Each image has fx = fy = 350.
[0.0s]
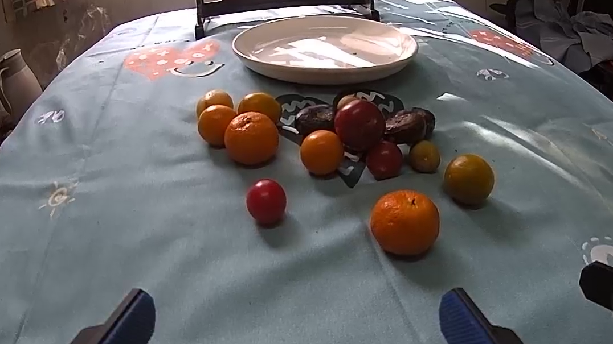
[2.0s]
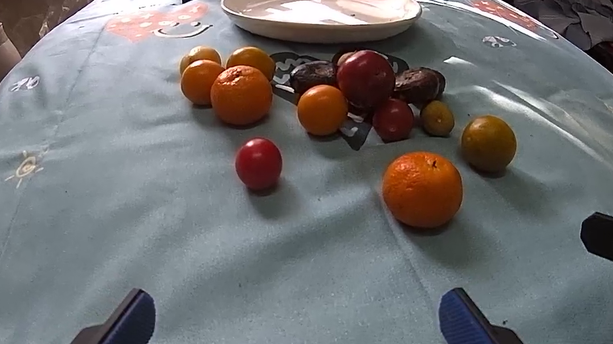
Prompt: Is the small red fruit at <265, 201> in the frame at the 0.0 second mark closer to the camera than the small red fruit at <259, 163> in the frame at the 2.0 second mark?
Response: no

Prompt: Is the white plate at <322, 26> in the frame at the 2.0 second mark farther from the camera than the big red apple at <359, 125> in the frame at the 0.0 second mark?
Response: yes

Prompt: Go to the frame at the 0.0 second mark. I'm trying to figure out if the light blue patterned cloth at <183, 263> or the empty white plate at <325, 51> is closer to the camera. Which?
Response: light blue patterned cloth

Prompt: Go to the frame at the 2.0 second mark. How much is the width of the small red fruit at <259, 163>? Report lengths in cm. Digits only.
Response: 2.7

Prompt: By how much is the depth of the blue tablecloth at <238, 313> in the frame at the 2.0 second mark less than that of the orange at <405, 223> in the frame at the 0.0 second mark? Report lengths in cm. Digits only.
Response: 5.3

